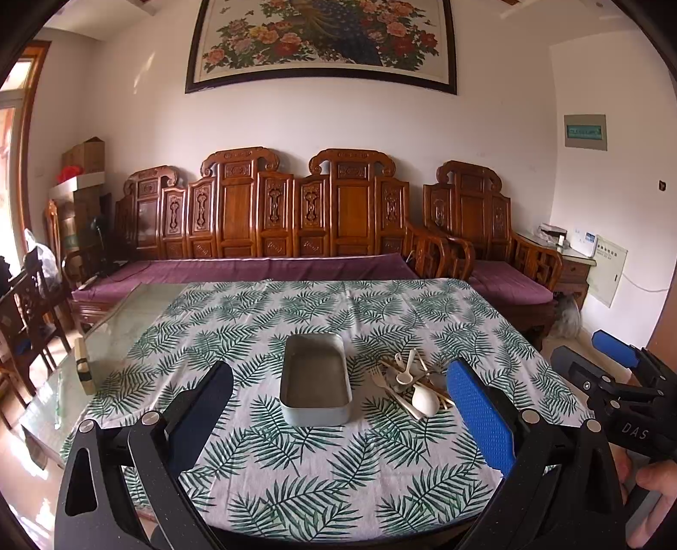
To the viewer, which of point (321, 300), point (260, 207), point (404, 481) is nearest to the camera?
point (404, 481)

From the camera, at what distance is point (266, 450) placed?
348mm

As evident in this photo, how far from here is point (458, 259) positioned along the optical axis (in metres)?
1.189

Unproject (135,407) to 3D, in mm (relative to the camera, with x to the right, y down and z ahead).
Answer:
(-417, 263, 370)

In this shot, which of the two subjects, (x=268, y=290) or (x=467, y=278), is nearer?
(x=268, y=290)

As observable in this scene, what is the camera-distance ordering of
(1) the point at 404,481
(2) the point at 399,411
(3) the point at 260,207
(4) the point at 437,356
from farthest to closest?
(3) the point at 260,207, (4) the point at 437,356, (2) the point at 399,411, (1) the point at 404,481

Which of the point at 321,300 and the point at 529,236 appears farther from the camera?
the point at 529,236

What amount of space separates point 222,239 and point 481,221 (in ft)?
5.652

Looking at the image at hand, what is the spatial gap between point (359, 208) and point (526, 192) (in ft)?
4.509

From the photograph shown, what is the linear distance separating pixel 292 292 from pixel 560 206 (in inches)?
87.19

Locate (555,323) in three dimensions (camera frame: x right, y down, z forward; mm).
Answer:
(1522, 320, 1370)

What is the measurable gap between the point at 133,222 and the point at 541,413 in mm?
2327

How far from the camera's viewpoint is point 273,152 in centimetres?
146.6

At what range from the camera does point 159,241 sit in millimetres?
1511

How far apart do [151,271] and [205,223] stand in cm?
46.3

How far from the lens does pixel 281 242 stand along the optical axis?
157.0cm

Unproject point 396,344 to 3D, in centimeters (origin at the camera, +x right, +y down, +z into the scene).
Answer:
(14.3, 17.1, 62.9)

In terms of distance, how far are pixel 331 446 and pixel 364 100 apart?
1.734m

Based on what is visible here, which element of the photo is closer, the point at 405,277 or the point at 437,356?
the point at 437,356

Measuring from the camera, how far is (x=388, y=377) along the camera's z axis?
0.524 metres

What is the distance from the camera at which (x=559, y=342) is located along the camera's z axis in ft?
4.353

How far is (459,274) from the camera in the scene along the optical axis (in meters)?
1.178

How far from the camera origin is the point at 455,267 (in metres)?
1.212
